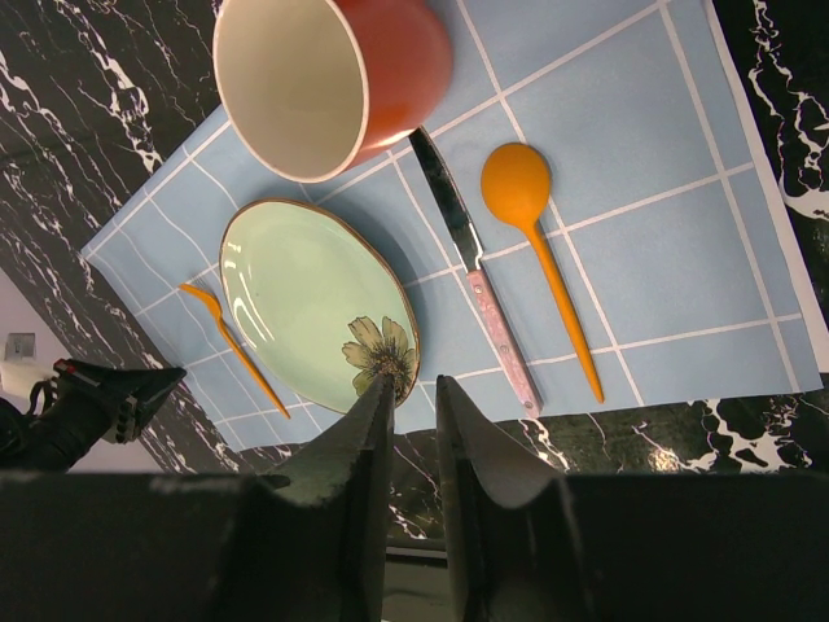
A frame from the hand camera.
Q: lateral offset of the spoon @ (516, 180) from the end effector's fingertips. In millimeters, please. Right by 55 millimeters
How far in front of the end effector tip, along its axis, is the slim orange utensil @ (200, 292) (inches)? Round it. 10 inches
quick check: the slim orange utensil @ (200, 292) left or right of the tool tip Left
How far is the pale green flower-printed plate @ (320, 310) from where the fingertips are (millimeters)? 287 millimeters
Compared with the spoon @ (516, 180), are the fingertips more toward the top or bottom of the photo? Bottom
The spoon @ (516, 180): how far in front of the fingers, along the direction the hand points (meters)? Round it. 0.15 meters
